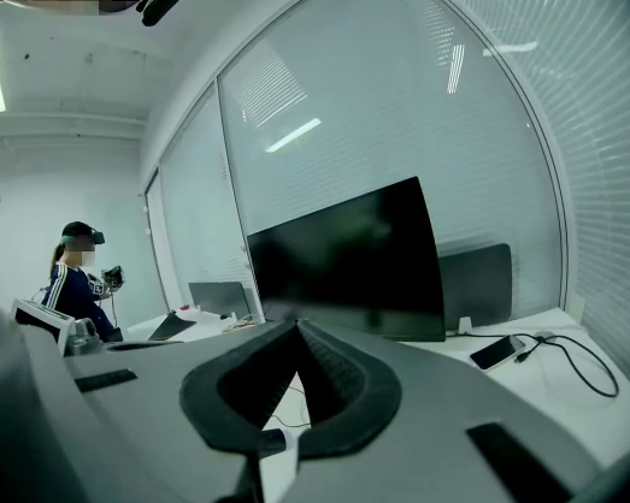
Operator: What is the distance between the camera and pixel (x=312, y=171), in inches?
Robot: 25.8 in.
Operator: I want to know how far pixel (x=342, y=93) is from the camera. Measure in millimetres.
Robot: 524 mm.
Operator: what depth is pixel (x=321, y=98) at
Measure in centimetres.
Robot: 56.4 cm.
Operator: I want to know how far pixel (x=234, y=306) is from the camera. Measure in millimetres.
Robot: 1034 mm.
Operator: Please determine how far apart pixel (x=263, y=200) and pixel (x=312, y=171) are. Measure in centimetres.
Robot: 28.8 cm.
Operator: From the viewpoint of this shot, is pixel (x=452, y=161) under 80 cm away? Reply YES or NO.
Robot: YES.
